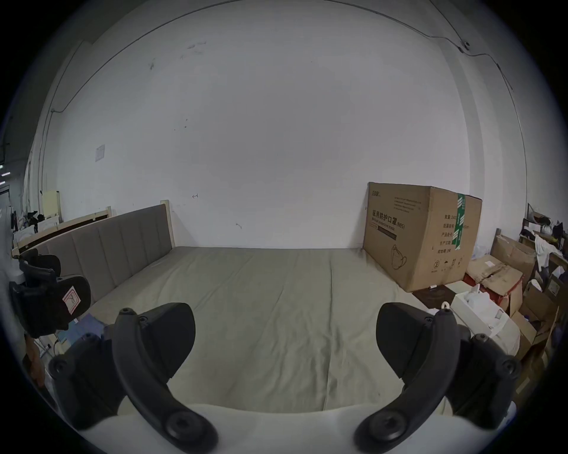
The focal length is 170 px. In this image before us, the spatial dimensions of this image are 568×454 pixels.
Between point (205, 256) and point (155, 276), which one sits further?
point (205, 256)

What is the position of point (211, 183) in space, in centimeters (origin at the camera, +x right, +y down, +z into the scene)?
(-50.8, -30.9, 109.4)

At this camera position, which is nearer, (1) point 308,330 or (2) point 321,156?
(1) point 308,330

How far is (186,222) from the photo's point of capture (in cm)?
117.0

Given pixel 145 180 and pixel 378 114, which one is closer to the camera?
pixel 378 114

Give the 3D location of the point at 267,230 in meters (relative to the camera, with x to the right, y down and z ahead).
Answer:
(-0.115, 0.021, 1.175)

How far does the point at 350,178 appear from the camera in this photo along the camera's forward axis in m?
1.07

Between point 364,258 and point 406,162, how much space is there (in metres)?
0.80

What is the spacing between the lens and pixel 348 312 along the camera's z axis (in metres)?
0.55

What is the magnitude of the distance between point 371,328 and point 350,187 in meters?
0.90

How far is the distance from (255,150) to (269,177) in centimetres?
20.9

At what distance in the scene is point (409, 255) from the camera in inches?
25.34

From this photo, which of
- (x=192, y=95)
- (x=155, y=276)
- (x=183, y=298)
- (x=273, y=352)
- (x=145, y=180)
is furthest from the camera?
(x=145, y=180)

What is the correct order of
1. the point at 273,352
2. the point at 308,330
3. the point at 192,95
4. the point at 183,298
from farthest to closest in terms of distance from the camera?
the point at 192,95
the point at 183,298
the point at 308,330
the point at 273,352

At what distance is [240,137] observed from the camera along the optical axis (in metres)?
1.01

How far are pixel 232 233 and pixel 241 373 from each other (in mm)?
966

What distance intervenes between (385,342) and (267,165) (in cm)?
111.2

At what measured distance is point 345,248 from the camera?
3.899 feet

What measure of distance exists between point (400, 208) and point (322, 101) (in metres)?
0.86

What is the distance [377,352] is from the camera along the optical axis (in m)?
0.35

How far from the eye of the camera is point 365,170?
1.05 meters

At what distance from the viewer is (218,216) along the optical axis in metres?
1.16

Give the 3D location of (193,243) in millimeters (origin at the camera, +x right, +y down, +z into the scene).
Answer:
(-719, 128, 1214)
